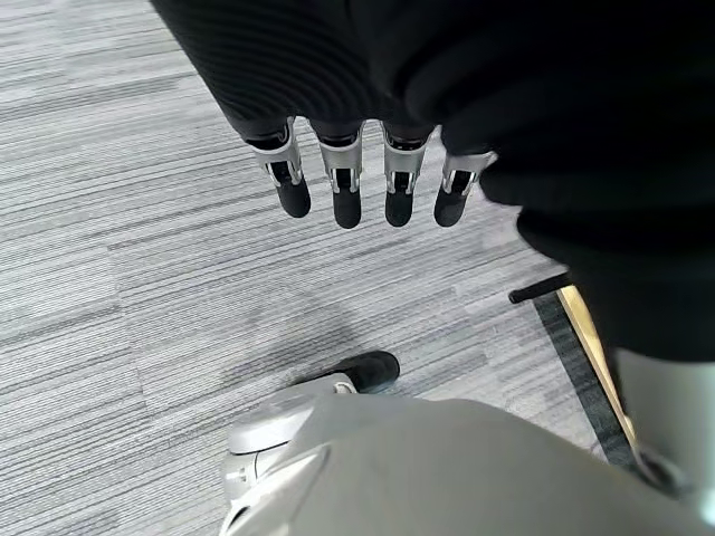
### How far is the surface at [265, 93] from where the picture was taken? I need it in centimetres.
8.0 centimetres

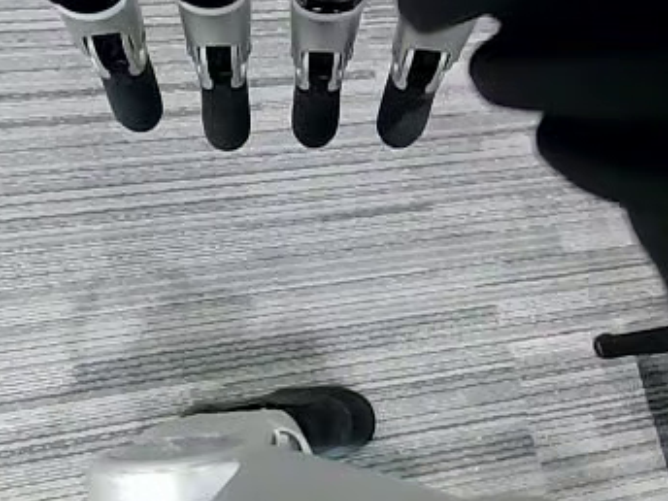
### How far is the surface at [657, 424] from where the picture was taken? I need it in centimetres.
64.8 centimetres

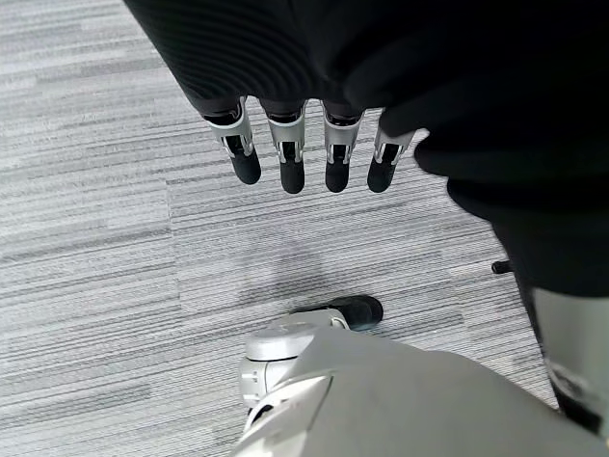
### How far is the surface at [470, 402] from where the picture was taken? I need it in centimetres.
9.7 centimetres

